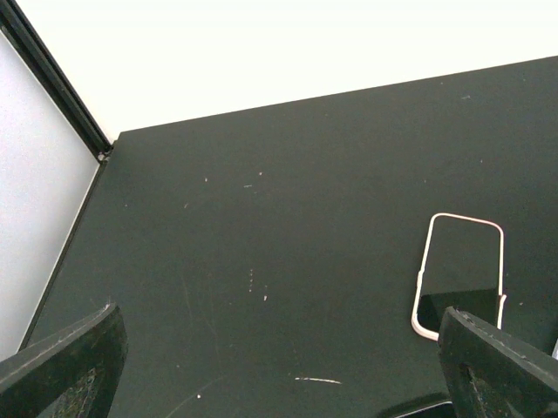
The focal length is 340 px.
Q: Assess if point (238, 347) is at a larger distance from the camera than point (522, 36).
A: no
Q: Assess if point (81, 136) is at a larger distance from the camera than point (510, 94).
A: yes
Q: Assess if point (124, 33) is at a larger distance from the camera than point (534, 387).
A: yes
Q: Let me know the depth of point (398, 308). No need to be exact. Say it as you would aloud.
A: thirty-five centimetres
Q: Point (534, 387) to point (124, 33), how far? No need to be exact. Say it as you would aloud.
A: sixty-three centimetres
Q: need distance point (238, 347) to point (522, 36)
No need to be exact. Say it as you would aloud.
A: sixty-six centimetres
